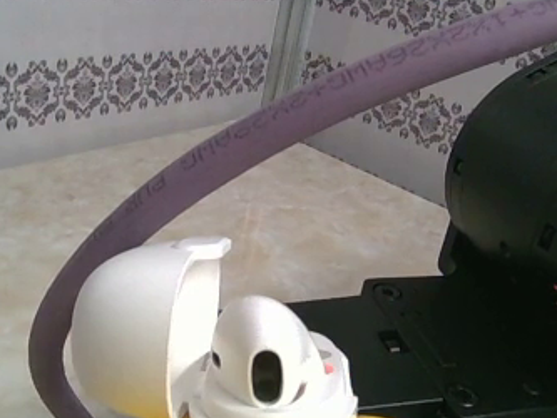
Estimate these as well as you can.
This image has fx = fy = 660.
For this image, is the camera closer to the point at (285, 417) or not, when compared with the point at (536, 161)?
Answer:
yes
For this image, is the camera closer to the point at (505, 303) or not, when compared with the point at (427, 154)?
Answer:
yes
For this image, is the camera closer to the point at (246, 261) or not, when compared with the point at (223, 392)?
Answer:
no
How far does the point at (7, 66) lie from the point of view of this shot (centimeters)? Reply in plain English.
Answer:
I'd estimate 64.9 cm.
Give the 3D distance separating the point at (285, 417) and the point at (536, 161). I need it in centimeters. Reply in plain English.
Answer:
Estimated: 9.6 cm.
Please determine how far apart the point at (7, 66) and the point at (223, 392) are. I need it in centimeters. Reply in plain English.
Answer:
Roughly 65.0 cm in a straight line.
